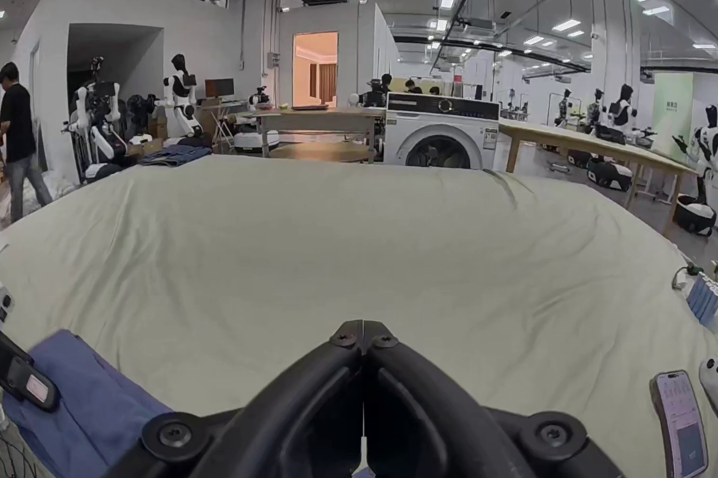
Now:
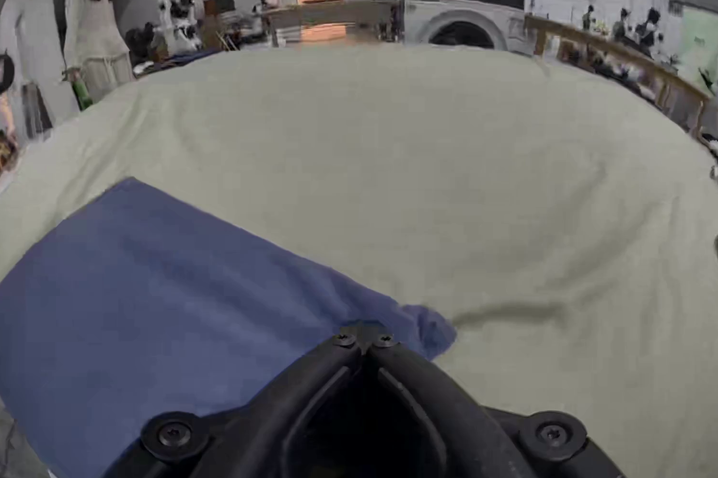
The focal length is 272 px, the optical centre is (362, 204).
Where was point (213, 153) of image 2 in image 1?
[198, 321]
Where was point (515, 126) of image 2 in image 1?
[455, 303]
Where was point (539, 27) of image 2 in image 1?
[513, 134]
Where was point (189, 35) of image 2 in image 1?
[188, 115]
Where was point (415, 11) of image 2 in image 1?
[396, 125]
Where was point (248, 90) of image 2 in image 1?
[230, 238]
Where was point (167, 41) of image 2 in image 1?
[167, 115]
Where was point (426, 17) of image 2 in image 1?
[406, 132]
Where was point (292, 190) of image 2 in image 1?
[260, 379]
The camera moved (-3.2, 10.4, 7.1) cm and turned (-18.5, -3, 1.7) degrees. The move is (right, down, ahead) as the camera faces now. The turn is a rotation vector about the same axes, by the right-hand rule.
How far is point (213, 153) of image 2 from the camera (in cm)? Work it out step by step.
Same point in image 1: (198, 321)
Lens distortion: too large to triangulate
Depth: about 24.3 cm
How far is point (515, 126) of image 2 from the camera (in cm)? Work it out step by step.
Same point in image 1: (455, 303)
Lens distortion: too large to triangulate
Depth: about 26.8 cm
